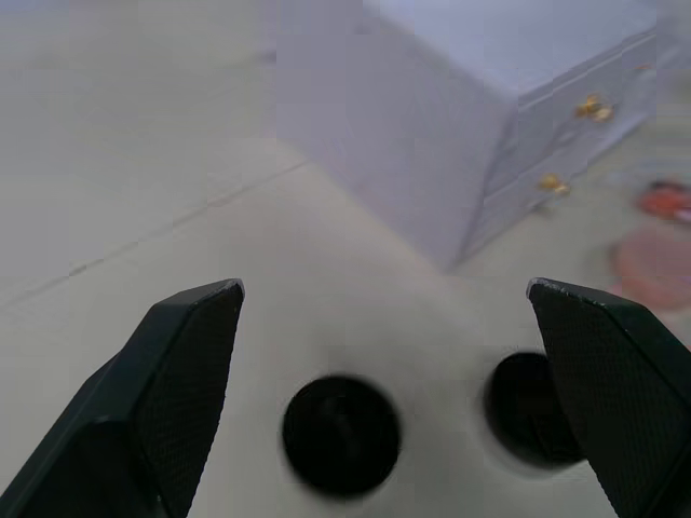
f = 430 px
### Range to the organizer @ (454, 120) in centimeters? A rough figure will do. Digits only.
20

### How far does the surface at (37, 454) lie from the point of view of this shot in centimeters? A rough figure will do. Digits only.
5

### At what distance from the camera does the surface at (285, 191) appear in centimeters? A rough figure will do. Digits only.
31

